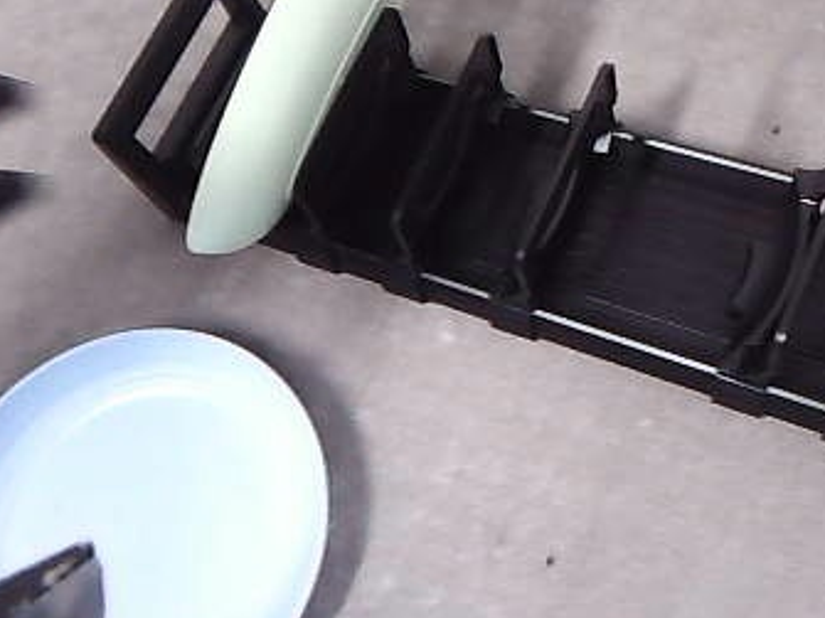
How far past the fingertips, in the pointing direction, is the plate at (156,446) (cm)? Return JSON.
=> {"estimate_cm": 38.1}
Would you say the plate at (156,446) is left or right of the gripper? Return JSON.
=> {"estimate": "left"}
